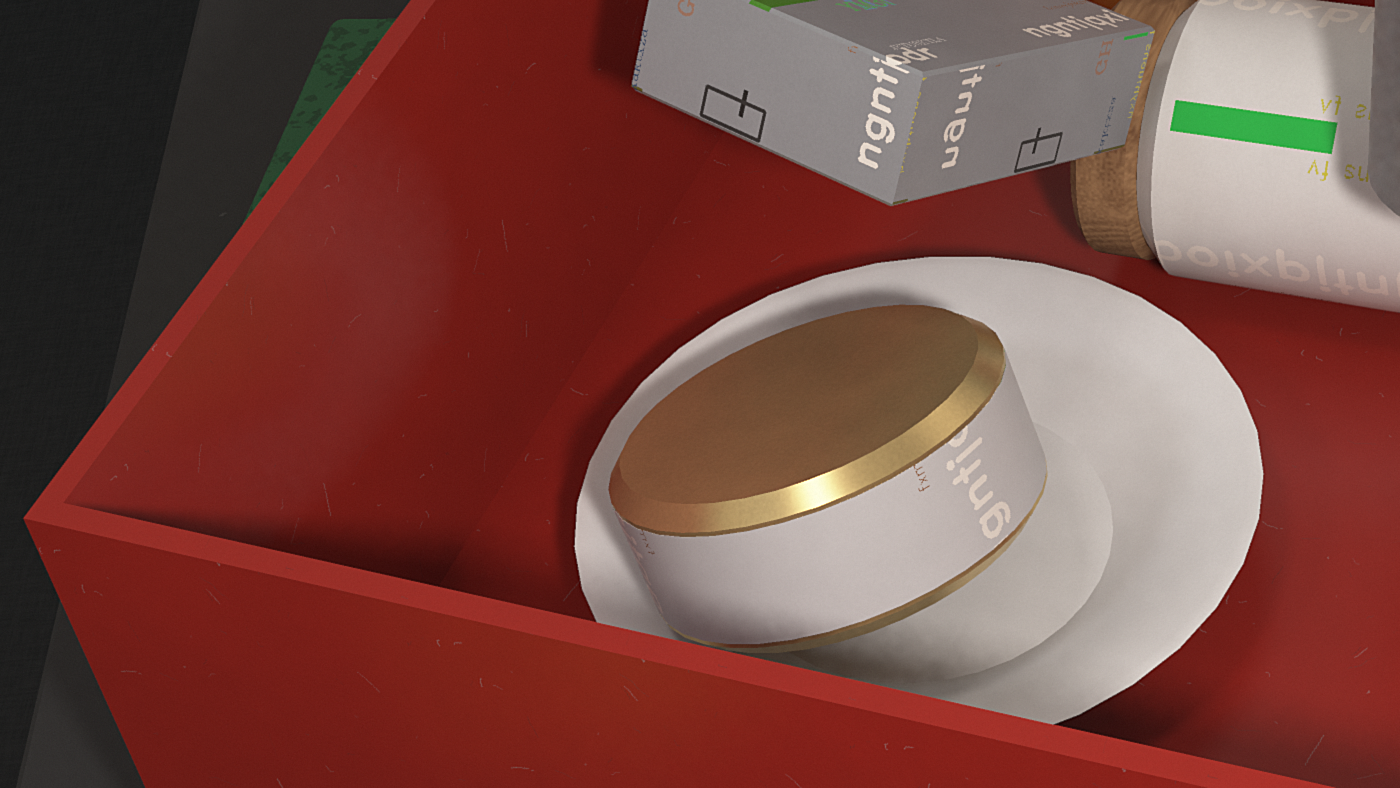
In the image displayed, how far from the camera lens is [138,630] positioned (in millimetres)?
595

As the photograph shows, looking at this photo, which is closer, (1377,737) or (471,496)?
(1377,737)

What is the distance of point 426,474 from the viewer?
70.5cm

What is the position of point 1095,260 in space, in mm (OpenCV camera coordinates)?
(91, -31, 758)

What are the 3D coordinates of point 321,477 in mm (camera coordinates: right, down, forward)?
(-76, 17, 665)

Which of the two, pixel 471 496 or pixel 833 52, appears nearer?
pixel 833 52

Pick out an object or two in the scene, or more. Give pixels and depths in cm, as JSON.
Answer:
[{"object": "box", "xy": [901, 83], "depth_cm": 63.6}]

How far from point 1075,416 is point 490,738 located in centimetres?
19.2

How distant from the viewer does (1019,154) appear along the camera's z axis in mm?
674

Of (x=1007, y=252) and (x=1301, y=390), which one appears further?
(x=1007, y=252)

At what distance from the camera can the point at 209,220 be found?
829mm

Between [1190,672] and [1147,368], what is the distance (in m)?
0.075

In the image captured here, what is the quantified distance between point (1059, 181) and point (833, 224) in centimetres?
5.4

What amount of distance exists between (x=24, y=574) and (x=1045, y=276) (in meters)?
1.162

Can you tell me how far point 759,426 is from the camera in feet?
2.170

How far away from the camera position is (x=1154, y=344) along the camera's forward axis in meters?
0.710

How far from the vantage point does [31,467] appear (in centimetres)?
185.7

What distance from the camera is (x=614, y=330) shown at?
2.522ft
